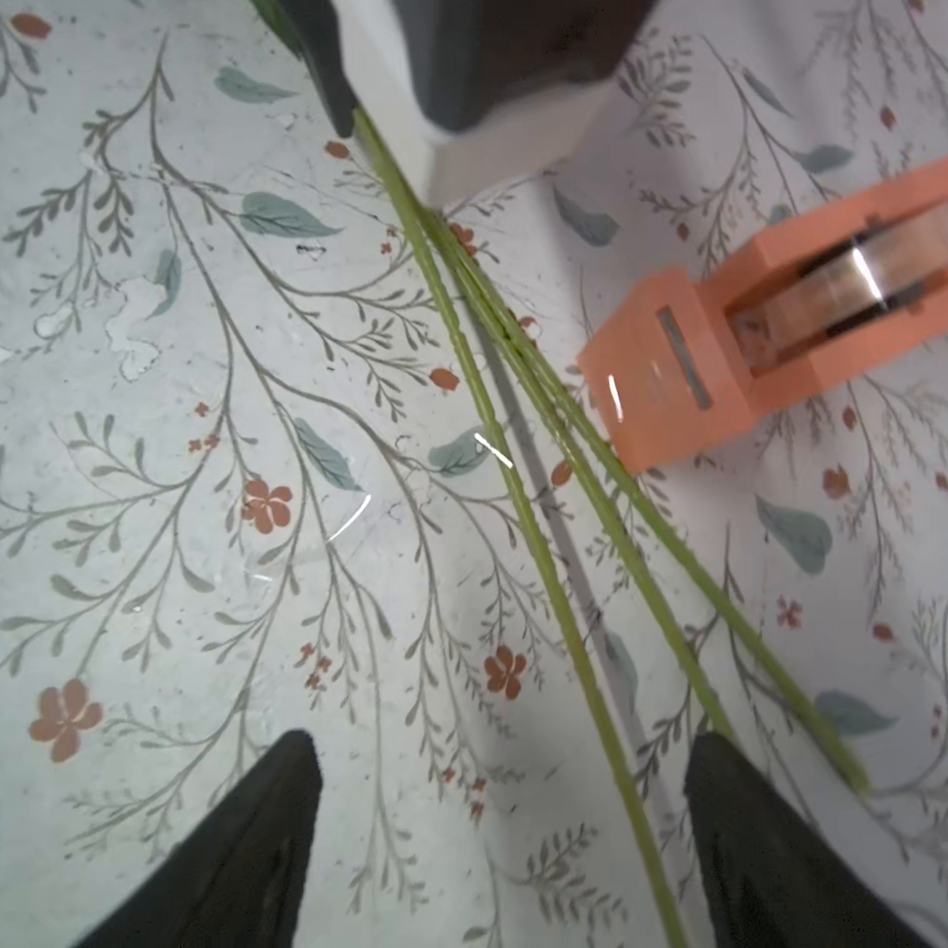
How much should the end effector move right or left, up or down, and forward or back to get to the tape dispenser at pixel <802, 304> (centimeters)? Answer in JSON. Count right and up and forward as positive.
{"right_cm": 7.9, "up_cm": 6.0, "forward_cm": 8.5}
